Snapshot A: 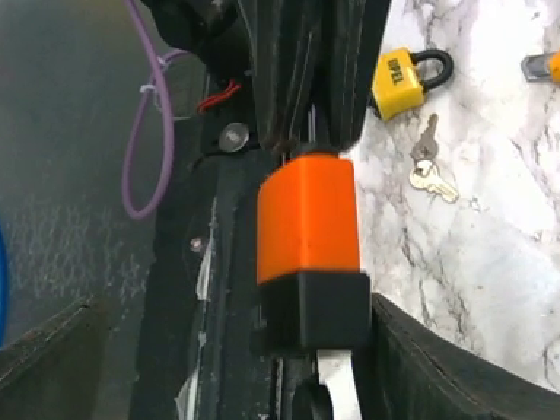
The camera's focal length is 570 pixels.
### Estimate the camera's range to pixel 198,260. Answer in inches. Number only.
18.7

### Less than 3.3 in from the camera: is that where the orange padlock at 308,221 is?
no

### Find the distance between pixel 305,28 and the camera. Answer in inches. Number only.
4.7

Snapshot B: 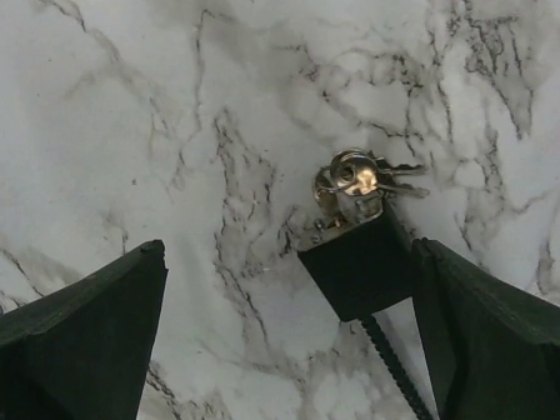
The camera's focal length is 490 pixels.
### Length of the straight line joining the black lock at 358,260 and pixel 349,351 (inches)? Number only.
2.1

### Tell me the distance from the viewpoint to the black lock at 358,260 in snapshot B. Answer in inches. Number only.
6.2

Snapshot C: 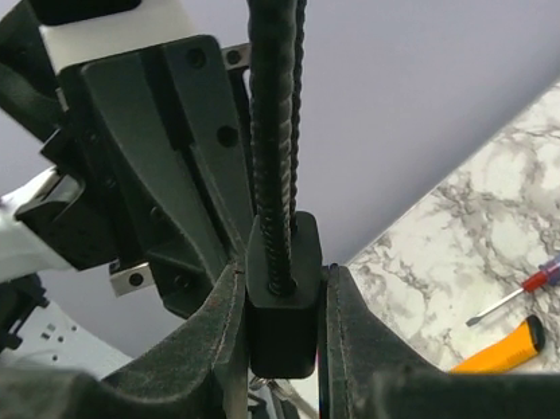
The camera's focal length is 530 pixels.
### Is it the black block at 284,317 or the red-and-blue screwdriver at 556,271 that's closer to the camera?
black block

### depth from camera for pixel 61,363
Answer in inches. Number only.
20.9

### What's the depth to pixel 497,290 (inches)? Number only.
23.2

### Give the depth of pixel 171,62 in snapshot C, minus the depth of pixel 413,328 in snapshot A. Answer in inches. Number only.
3.3

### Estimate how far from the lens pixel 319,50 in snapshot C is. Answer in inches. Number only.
29.9

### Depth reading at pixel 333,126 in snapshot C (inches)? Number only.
31.7

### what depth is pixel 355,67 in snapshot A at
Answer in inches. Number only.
4.8

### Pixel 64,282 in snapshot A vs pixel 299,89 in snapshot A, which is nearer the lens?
pixel 299,89 in snapshot A

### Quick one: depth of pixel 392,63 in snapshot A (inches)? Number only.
17.2

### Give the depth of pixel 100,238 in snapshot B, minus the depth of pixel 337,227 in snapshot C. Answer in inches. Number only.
-26.9

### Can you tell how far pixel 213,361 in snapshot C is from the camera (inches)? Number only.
3.3

